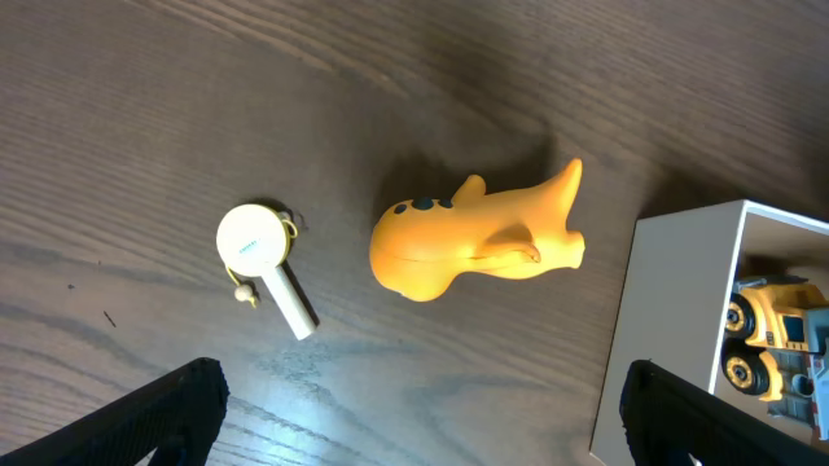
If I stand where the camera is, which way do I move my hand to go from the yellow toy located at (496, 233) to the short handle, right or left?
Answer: left
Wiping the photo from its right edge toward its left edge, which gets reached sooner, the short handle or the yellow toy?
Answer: the yellow toy
